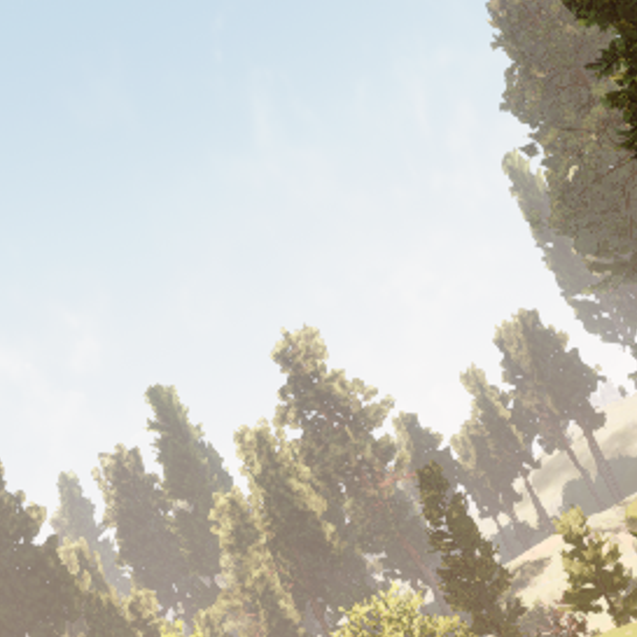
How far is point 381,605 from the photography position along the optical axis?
5814cm

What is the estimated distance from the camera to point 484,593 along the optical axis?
2694 inches

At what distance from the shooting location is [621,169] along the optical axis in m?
75.4

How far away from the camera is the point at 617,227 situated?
75.7 metres

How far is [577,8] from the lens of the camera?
25.0 meters

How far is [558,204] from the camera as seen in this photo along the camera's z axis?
74.0 meters

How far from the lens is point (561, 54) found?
253 ft

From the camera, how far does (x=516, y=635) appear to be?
206 feet

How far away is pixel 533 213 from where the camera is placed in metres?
77.5
